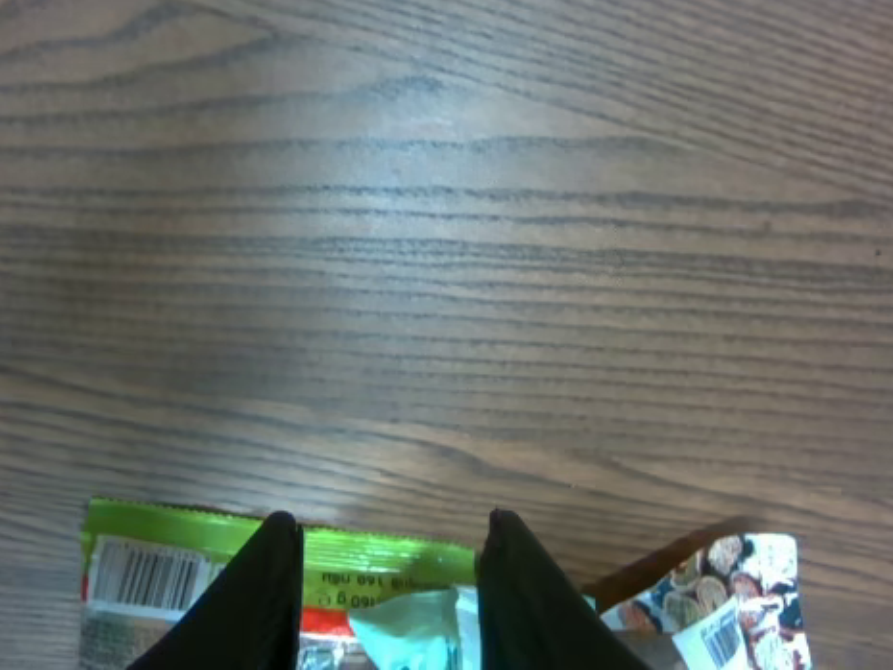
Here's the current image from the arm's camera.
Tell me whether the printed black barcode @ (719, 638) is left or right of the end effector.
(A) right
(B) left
A
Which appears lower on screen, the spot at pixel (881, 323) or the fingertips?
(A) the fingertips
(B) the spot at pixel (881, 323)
A
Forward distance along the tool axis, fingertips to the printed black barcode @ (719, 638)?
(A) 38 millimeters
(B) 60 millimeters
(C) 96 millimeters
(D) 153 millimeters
C
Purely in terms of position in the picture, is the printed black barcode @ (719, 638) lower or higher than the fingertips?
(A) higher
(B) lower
B
